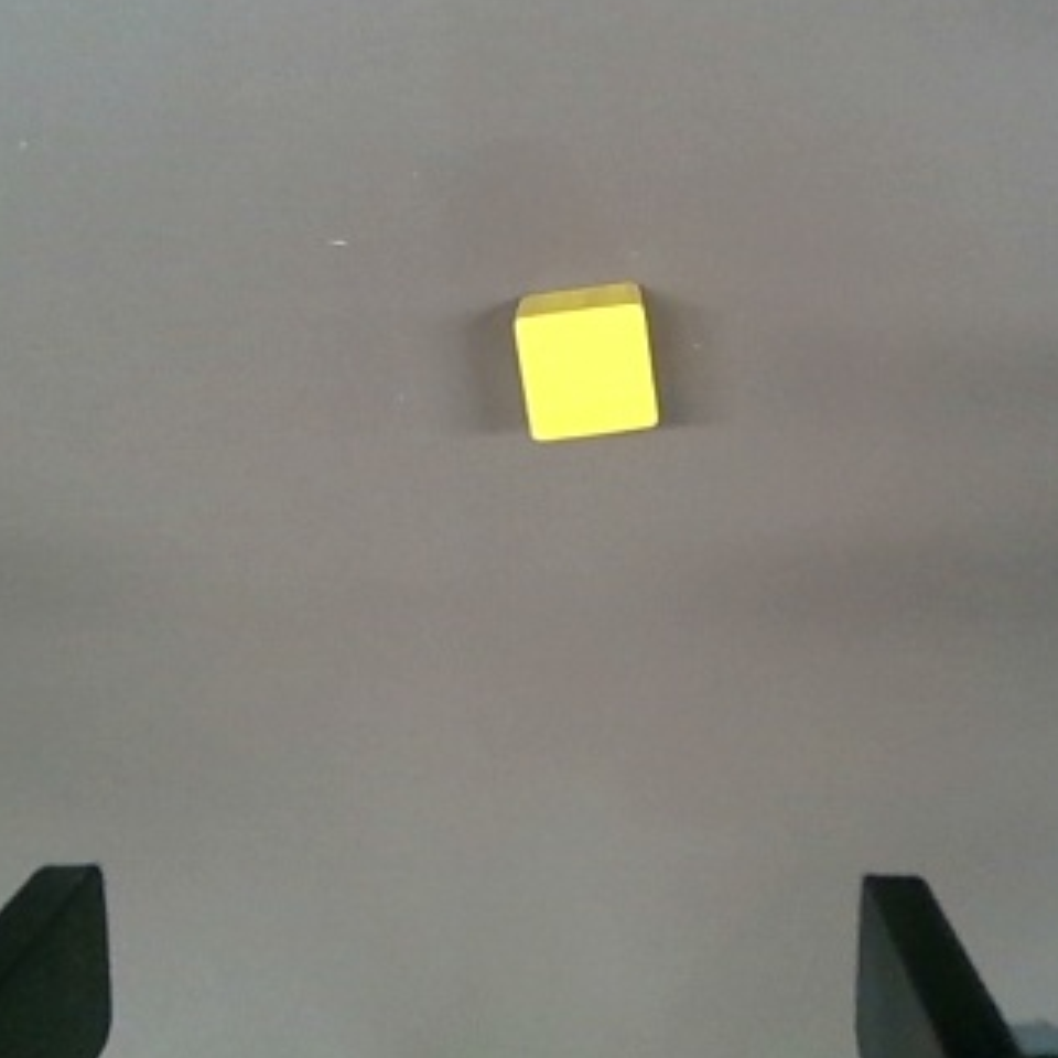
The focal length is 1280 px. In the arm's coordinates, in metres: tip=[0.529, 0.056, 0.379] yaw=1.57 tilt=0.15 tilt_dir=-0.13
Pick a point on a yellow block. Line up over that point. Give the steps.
Yellow block: at (583, 345)
Going straight down, the gripper lands at: (557, 372)
Error right in the image: about 0.010 m
Error up in the image: about 0.010 m
Image right, in the arm's axes = (cos(yaw), sin(yaw)) = (cos(1.57), sin(1.57)) = (0.001, 1.000)
Image up, in the arm's axes = (-sin(yaw), cos(yaw)) = (-1.000, 0.001)
Move = error right * image right + error up * image up = 0.010 * (0.001, 1.000) + 0.010 * (-1.000, 0.001) = (-0.010, 0.010) m
Goal = tip + move = (0.529, 0.056) + (-0.010, 0.010) = (0.519, 0.066) m
Distance to move = sqrt((-0.010)^2 + 0.010^2) = 0.014 m
Lined up to begin with (within 0.02 m)? 0.014 < 0.02, so yes
